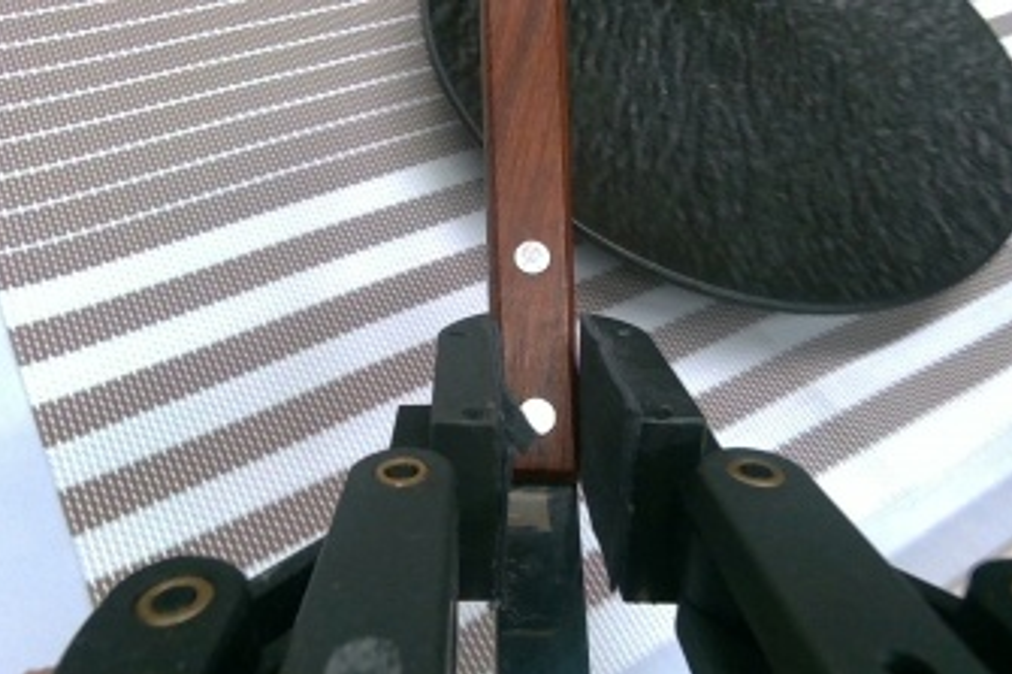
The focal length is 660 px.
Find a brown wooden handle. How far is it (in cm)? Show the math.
Location: (539, 300)
Edges: (491, 243), (570, 240)
Apparent size = √((570 - 491)² + (243 - 240)²) = 79 px
True size ≈ 1.2 cm
Depth = focal length · true size / apparent size = 660 · 1.2 / 79 = 10.0 cm
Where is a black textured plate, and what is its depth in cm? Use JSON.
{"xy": [808, 131], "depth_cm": 22.2}
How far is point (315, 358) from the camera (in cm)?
17.2
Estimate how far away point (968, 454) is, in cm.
18.7
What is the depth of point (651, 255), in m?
0.174
